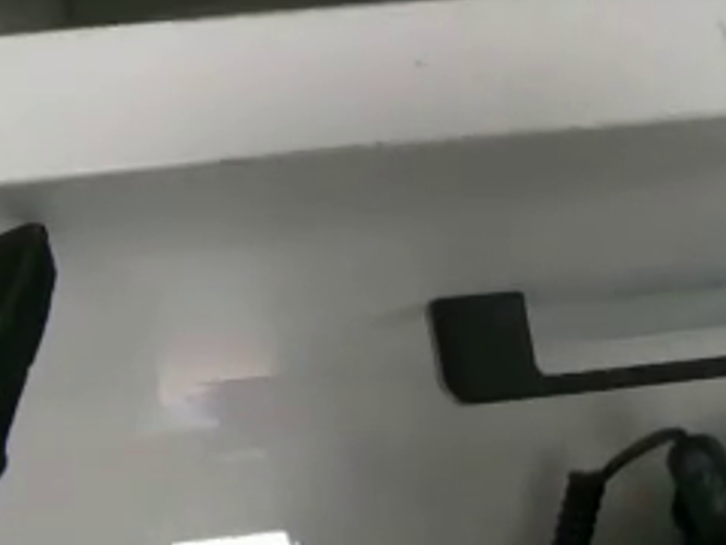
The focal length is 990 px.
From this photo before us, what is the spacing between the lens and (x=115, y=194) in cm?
11.8

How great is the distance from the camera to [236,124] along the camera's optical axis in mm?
111

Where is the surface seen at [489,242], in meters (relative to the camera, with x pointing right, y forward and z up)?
(0.021, 0.163, 0.005)

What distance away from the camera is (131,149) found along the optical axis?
111mm

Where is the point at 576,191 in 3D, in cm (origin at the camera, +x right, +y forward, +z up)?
(2.9, 13.7, 1.1)

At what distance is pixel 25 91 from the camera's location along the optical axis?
0.366 feet

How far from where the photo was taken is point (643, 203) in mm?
147

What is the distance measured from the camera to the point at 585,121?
11.3cm

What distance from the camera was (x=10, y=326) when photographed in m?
0.11

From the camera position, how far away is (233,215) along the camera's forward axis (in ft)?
0.43

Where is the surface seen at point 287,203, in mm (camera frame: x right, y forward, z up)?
(-10, 129, 9)

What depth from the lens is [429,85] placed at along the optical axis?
0.11 meters
